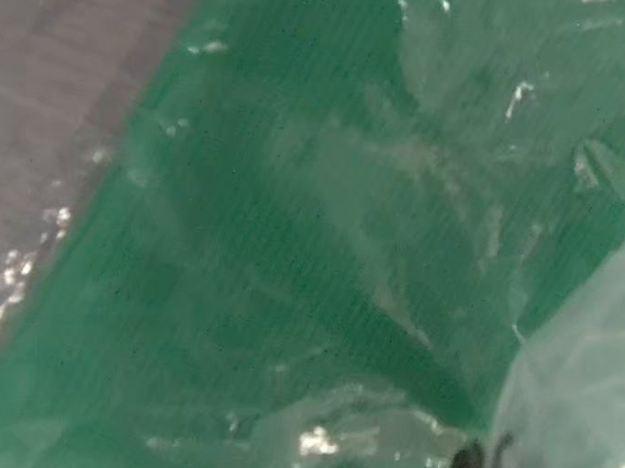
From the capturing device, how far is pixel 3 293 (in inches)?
5.18

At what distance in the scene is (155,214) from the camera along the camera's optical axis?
125 mm

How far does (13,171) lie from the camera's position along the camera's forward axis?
126 millimetres

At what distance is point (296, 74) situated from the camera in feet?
0.379

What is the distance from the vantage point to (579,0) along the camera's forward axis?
0.100 m

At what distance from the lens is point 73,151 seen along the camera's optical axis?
0.408 ft

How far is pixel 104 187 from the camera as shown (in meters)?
0.126

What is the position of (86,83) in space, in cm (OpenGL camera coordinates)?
(-3.8, 2.6, -12.1)

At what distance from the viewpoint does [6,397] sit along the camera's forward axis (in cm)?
13.4

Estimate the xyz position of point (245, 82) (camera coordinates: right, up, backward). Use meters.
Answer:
(-0.011, 0.027, -0.118)

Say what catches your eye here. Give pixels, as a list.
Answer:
- green garment (349, 229)
